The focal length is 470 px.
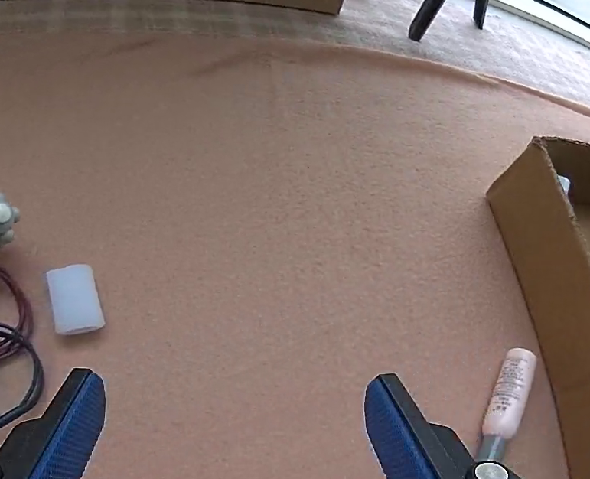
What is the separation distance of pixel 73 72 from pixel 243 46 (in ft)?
0.396

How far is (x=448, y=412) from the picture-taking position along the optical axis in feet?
0.755

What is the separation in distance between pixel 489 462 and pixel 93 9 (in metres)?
0.363

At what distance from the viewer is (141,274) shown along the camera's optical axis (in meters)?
0.214

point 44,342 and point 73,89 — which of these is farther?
point 73,89

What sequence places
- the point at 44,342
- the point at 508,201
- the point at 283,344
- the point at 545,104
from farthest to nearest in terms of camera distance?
the point at 545,104 > the point at 508,201 > the point at 283,344 > the point at 44,342

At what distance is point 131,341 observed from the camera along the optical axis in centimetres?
19.6

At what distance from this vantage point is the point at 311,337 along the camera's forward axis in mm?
226

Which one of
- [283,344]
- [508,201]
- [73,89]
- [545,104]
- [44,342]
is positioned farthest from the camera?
[545,104]

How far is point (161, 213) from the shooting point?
23.3 centimetres

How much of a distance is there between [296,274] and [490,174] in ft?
0.630

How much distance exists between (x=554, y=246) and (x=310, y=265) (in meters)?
0.154

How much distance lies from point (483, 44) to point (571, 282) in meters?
0.330

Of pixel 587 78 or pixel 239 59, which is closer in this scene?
pixel 239 59

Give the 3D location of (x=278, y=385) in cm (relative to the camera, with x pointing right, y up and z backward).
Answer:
(-0.6, -6.7, -20.9)

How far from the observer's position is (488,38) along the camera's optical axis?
0.483 metres

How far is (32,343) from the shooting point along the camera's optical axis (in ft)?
0.590

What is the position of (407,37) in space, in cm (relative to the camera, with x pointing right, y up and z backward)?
(11.1, 19.2, -41.2)

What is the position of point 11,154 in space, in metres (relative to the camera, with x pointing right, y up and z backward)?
(-0.154, 0.048, -0.221)

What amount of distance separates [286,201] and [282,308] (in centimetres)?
6.4

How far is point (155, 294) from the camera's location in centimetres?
21.1

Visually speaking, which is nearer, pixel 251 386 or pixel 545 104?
pixel 251 386

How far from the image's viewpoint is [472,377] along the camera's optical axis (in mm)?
245
